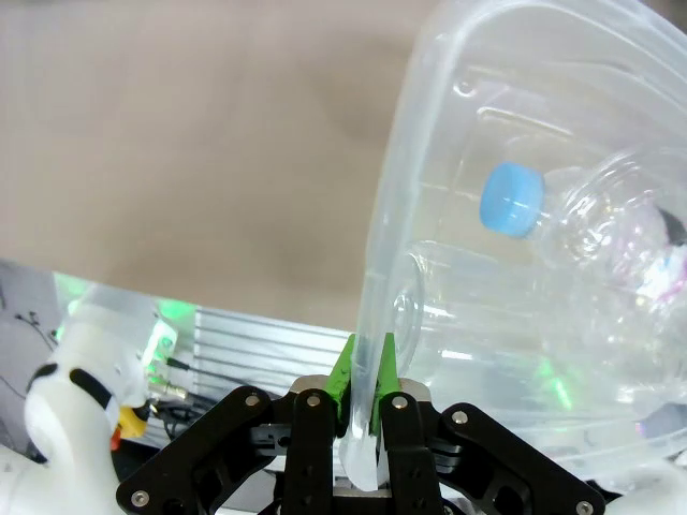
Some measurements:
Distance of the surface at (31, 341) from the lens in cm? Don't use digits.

One hundred forty-five centimetres

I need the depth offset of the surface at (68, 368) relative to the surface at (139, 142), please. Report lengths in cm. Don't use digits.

Six centimetres

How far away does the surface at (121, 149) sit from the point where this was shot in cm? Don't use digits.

Twenty-nine centimetres

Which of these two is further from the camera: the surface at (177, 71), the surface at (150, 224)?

The surface at (150, 224)

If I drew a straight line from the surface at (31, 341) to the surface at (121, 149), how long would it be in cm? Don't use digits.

One hundred eighty-five centimetres

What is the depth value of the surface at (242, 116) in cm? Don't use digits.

Twenty-nine centimetres

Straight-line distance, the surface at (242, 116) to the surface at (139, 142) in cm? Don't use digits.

Nine centimetres

